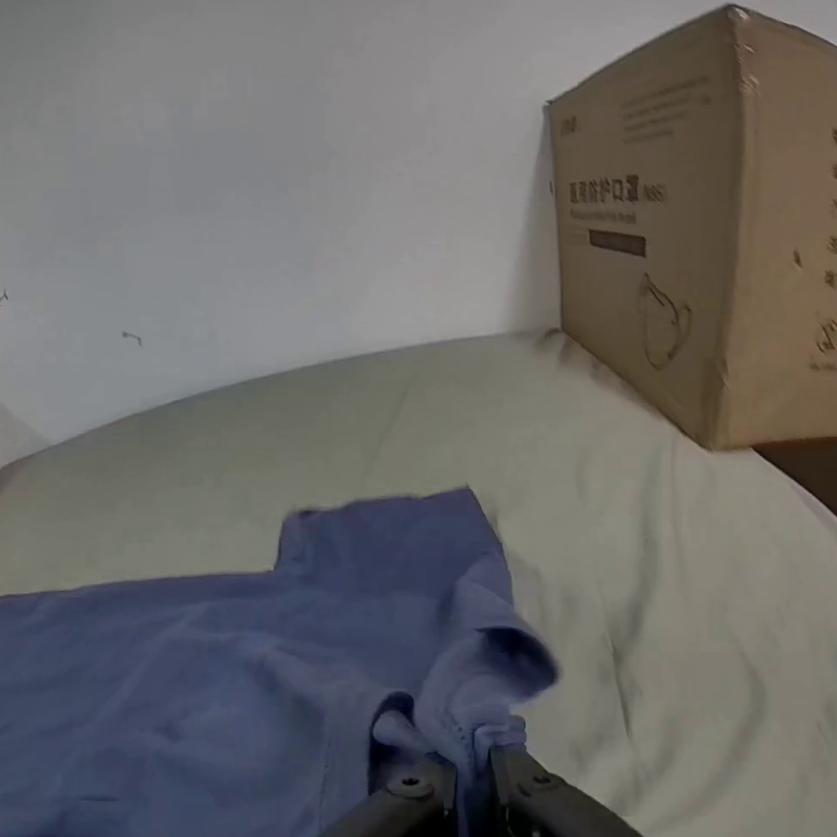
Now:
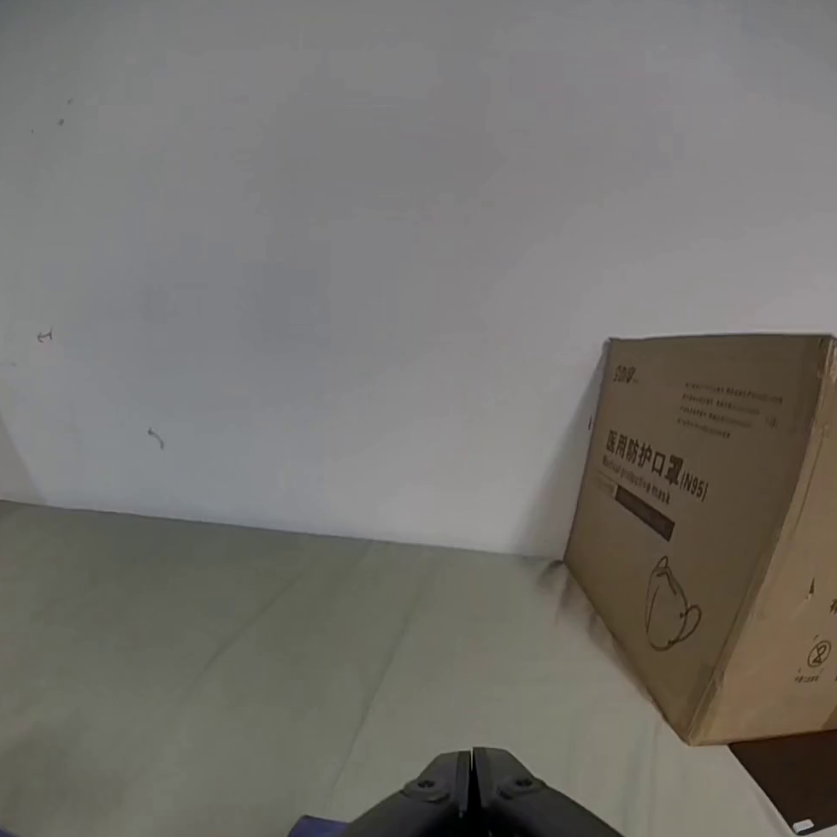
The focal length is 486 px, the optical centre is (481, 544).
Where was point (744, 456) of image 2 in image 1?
[688, 143]
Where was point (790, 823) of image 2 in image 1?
[836, 512]
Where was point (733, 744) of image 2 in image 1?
[759, 446]
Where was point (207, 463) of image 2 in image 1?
[186, 340]
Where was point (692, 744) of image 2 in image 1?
[714, 450]
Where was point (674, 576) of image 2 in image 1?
[658, 288]
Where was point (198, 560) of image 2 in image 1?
[197, 421]
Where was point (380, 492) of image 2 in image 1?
[357, 307]
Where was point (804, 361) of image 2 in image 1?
[716, 34]
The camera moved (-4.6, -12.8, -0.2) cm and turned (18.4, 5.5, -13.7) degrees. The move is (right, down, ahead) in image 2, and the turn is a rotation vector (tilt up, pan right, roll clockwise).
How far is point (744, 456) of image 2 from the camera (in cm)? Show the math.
In image 1: (688, 143)
Lens distortion: too large to triangulate
Estimated depth ≈ 51.2 cm
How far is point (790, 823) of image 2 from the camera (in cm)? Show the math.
In image 1: (836, 512)
Lens distortion: too large to triangulate
Estimated depth ≈ 41.1 cm
